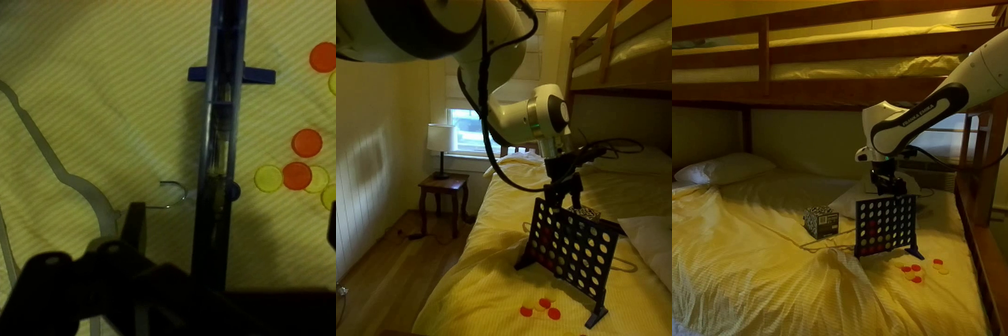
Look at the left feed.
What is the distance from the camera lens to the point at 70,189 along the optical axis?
0.406 meters

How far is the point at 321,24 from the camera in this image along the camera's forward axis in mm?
371

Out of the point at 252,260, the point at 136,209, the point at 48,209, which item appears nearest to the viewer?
the point at 136,209

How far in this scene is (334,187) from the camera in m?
0.369

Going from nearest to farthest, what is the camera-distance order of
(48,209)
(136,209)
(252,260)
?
1. (136,209)
2. (252,260)
3. (48,209)

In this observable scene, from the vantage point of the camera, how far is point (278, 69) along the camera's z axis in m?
0.377

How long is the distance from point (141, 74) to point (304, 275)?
11.26 inches

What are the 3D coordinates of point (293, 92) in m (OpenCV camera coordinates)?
(0.139, -0.083, 0.376)

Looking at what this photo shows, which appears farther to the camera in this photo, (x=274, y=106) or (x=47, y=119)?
(x=47, y=119)

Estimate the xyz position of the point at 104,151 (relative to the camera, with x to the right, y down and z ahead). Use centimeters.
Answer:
(-7.3, -1.9, 40.0)

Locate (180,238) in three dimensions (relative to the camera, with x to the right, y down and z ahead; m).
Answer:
(0.014, 0.080, 0.386)

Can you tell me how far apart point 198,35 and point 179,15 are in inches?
1.26

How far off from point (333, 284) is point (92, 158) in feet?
0.990

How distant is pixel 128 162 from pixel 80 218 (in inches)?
3.43

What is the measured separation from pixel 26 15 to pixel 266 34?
277mm

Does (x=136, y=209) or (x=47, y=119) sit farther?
(x=47, y=119)

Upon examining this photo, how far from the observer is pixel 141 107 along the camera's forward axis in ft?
1.284

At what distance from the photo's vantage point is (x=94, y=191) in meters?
0.401

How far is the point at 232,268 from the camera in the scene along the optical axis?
37.8cm

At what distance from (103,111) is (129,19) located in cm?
10.7

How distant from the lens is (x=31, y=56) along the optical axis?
41.1 cm

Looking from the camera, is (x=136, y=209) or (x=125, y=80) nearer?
(x=136, y=209)

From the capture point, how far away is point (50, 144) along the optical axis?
0.411m
